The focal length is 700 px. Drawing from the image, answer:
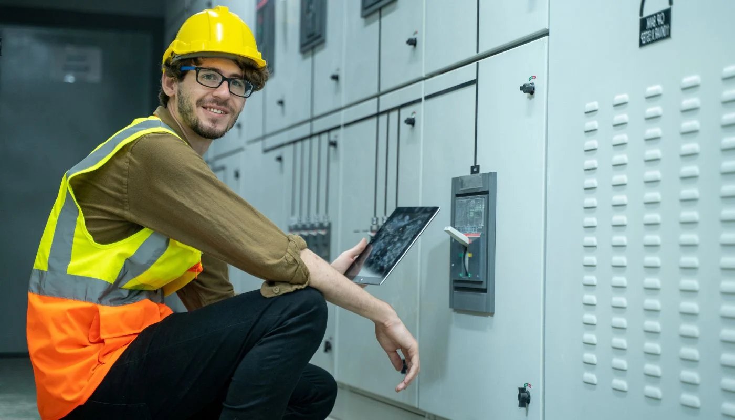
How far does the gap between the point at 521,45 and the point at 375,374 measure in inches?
48.9

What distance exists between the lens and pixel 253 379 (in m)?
1.39

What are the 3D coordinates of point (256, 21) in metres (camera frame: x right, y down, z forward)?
(-0.63, -1.07, 3.94)

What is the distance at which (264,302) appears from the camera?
1436mm

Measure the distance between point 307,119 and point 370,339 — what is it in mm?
1132

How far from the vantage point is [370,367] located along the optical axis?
2.48m

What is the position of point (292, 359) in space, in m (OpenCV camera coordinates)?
(-0.15, 0.30, 1.42)

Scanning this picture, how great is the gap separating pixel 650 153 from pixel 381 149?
46.4 inches

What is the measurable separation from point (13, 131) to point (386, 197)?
4.14 meters

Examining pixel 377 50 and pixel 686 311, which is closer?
pixel 686 311

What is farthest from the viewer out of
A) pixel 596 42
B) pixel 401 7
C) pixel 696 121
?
pixel 401 7

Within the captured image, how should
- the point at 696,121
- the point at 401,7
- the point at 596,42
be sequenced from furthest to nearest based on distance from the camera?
the point at 401,7 → the point at 596,42 → the point at 696,121

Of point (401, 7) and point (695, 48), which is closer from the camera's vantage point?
point (695, 48)

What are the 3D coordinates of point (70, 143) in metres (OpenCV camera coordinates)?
(-2.35, -0.53, 5.52)

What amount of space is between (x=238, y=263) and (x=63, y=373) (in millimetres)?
416

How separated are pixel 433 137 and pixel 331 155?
0.78 meters

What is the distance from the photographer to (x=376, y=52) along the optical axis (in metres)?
2.57

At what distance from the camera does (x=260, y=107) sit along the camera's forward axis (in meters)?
3.79

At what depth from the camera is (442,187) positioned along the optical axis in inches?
83.8

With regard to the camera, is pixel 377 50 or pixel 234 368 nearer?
pixel 234 368

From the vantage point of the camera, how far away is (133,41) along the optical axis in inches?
225

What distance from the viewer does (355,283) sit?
156cm

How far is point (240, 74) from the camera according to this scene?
177 centimetres
